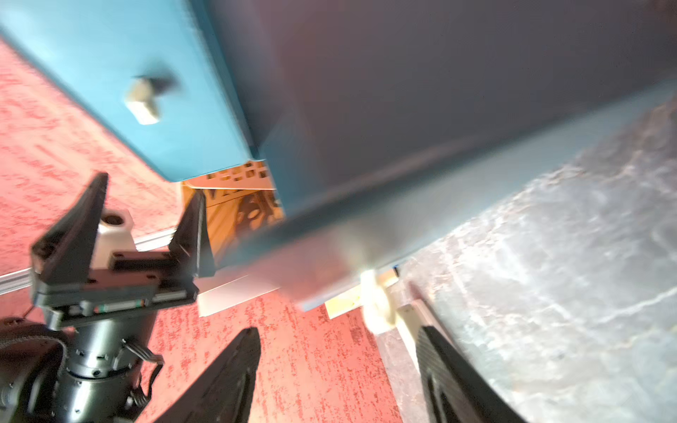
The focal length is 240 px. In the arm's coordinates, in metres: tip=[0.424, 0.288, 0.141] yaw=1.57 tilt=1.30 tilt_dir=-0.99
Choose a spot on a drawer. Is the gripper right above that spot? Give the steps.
Drawer: at (97, 44)
Spot straight below the gripper: (585, 245)
Error right in the image ≈ -0.144 m
Error up in the image ≈ 0.050 m
Image right, in the arm's axes = (cos(yaw), sin(yaw)) = (cos(1.57), sin(1.57)) = (0.001, 1.000)
Image up, in the arm's axes = (-sin(yaw), cos(yaw)) = (-1.000, 0.001)
Move = error right × image right + error up × image up = -0.144 × (0.001, 1.000) + 0.050 × (-1.000, 0.001) = (-0.050, -0.144) m
Target = tip + move = (0.424, 0.288) + (-0.050, -0.144) = (0.374, 0.144) m
Distance to move = √((-0.050)² + (-0.144)²) = 0.152 m
Lined up (within 0.02 m)? 0.152 ≥ 0.02, so no
